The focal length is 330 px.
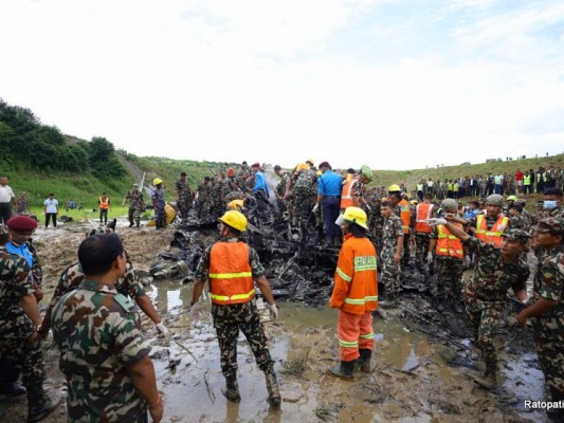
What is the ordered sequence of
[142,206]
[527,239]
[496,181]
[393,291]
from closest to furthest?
[527,239] → [393,291] → [142,206] → [496,181]

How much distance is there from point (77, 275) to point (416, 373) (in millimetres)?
4180

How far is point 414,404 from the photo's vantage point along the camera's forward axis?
150 inches

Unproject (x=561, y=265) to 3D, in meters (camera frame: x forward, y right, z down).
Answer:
(3.18, 2.68, 0.52)

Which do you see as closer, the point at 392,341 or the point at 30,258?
the point at 30,258

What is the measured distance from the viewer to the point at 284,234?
9523 millimetres

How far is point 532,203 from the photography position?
74.0ft

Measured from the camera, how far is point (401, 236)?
638cm

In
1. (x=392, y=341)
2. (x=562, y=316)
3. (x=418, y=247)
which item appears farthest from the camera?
(x=418, y=247)

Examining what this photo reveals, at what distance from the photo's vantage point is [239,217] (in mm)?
3632

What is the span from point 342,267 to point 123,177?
40.2 meters

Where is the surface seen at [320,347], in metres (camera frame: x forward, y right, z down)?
(5.09, 0.58, 2.07)

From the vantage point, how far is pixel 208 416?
3.58 m

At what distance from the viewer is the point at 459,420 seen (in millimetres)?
3558

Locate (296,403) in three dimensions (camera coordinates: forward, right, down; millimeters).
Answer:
(3806, 169, 2185)

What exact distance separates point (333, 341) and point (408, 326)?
5.03 ft

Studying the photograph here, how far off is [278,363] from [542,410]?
312 cm

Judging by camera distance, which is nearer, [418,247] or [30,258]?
[30,258]

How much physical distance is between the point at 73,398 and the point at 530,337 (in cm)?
638

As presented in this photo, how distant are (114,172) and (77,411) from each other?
41.0m

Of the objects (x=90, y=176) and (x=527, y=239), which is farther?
(x=90, y=176)

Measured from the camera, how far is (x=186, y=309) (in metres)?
6.70

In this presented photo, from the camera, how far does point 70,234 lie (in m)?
14.3
